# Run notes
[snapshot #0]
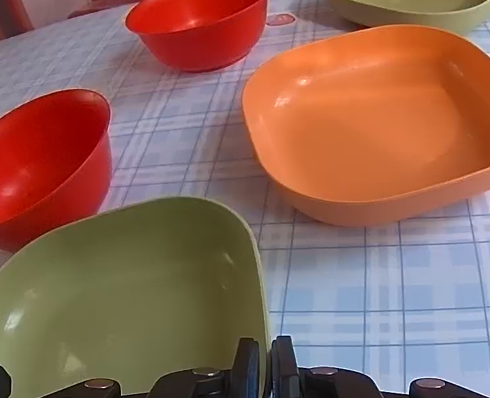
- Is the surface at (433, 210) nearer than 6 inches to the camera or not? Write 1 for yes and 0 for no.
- 0
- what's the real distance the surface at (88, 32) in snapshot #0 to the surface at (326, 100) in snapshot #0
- 13.4 inches
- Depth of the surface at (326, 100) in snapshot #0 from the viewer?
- 12.0 inches
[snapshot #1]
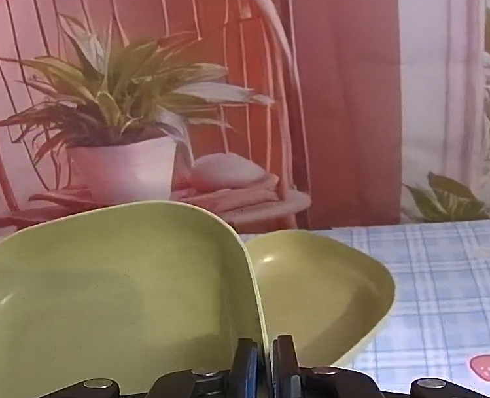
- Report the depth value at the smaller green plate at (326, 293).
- 15.5 inches
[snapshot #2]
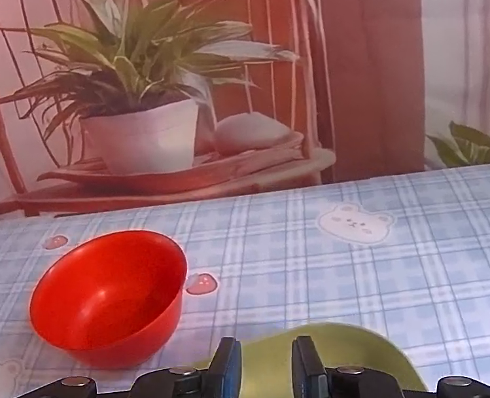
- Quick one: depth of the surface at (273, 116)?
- 22.7 inches
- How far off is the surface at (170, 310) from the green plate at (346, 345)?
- 4.6 inches
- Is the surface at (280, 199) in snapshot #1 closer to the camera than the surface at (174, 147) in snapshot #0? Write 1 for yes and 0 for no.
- 0
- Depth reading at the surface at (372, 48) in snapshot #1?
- 19.5 inches
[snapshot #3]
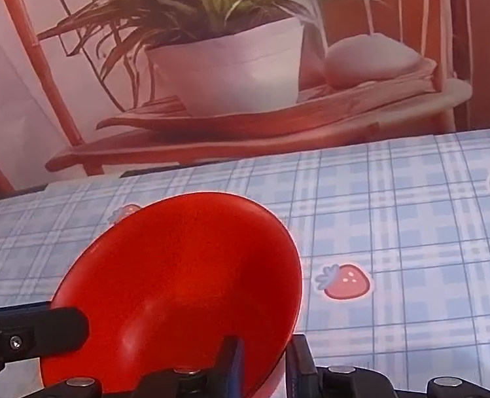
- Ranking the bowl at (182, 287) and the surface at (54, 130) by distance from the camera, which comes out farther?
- the surface at (54, 130)
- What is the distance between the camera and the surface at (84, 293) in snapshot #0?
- 8.2 inches
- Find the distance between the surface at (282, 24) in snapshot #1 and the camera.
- 19.3 inches
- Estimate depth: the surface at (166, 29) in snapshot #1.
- 19.9 inches
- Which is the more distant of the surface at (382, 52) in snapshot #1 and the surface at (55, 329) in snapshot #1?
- the surface at (382, 52) in snapshot #1
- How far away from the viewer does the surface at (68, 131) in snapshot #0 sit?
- 12.2 inches
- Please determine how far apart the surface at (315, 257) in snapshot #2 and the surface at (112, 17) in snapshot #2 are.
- 13.4 inches
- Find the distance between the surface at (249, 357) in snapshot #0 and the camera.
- 4.5 inches
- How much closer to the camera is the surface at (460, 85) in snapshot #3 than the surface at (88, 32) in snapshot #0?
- 3.1 inches
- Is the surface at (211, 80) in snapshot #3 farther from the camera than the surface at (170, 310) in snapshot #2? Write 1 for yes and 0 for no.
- 1
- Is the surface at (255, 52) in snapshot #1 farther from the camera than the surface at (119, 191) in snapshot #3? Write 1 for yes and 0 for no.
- 1
